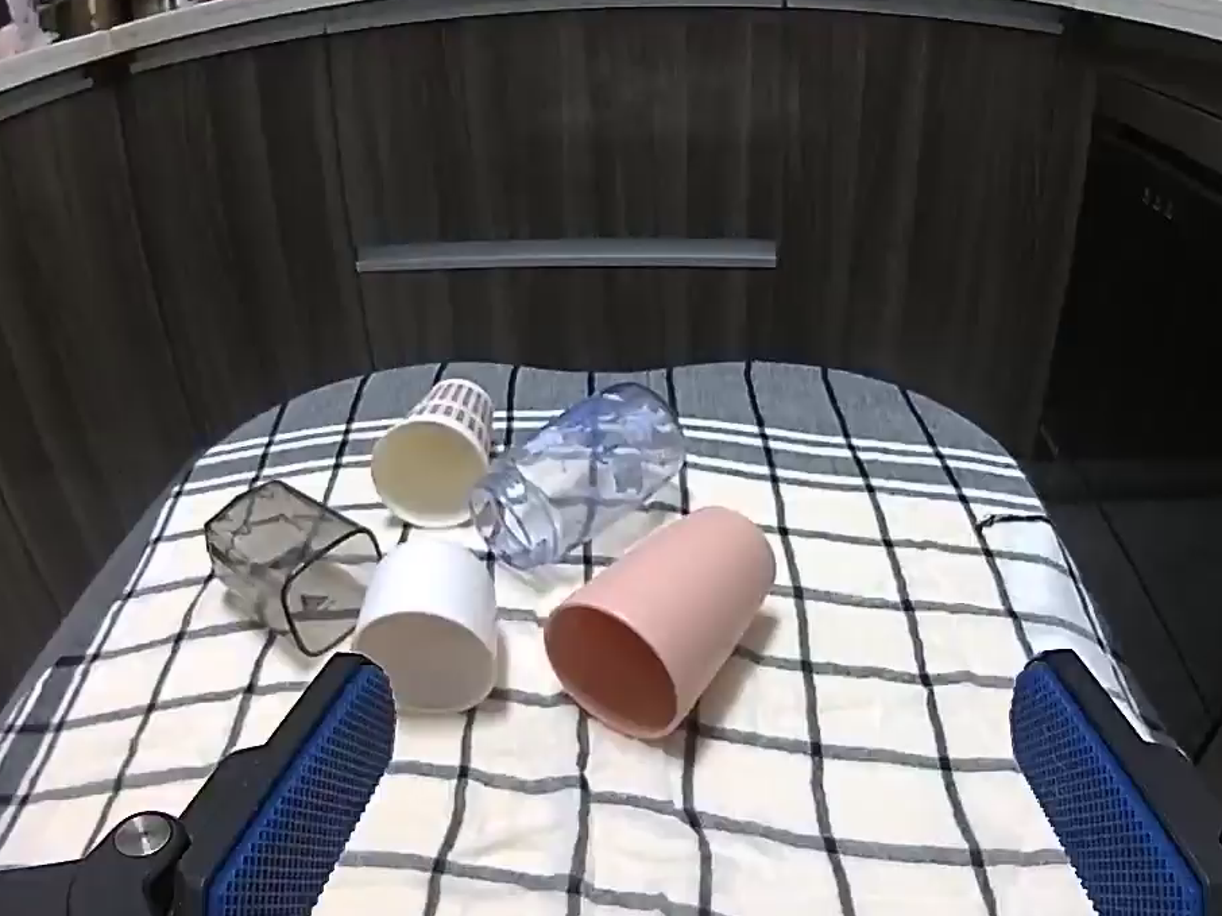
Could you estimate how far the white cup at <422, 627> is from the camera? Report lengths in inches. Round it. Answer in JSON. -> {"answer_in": 13}
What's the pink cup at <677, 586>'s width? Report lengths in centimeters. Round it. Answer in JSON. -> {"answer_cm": 7}
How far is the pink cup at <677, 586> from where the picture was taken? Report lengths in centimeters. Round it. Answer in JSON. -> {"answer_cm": 35}
